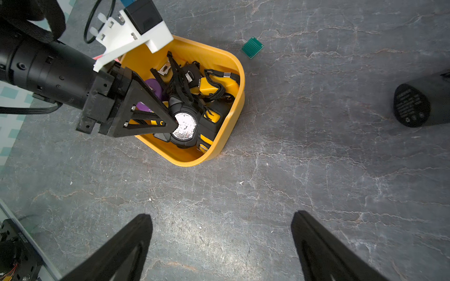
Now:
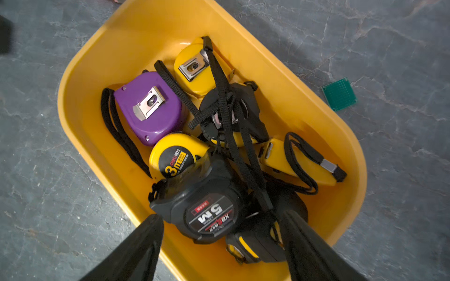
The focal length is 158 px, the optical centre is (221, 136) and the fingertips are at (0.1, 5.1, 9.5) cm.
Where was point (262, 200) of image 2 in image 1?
[199, 103]
